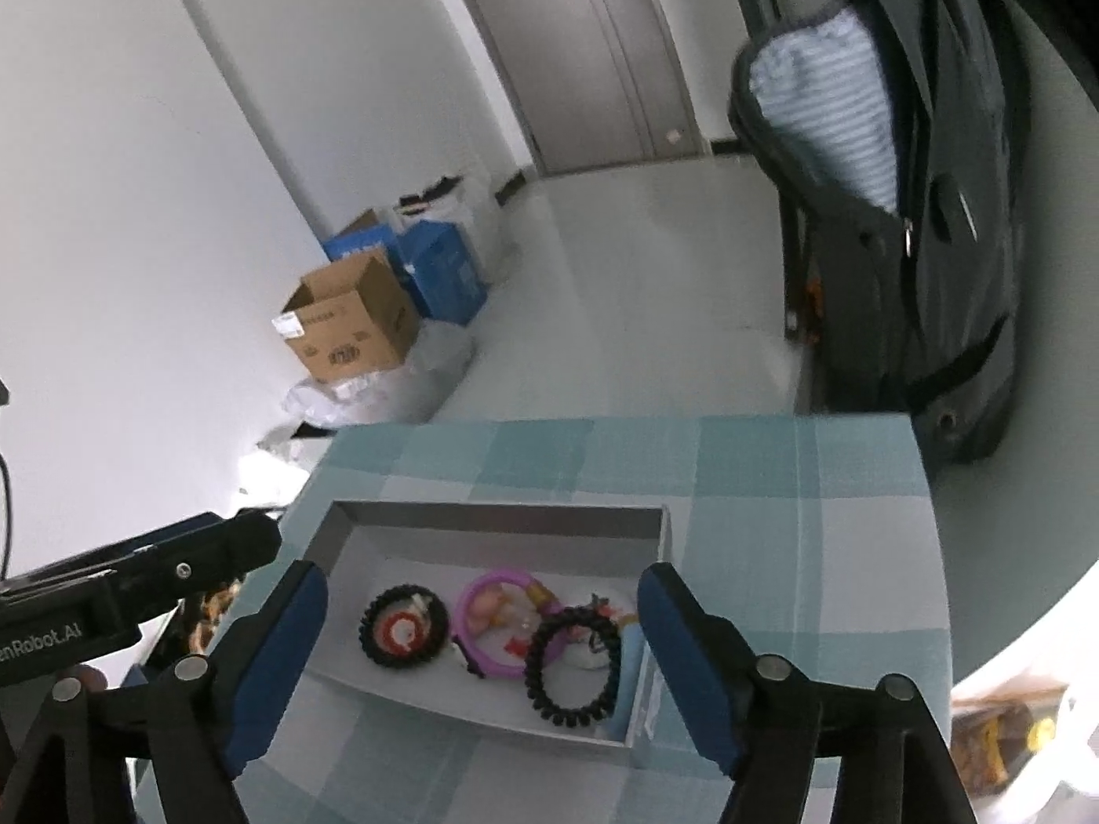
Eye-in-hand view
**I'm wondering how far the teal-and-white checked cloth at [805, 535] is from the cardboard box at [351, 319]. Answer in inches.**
38.0 in

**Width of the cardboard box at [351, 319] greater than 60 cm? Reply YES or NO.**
NO

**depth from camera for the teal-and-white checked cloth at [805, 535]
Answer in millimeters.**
202 mm

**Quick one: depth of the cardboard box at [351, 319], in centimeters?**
100.1 cm

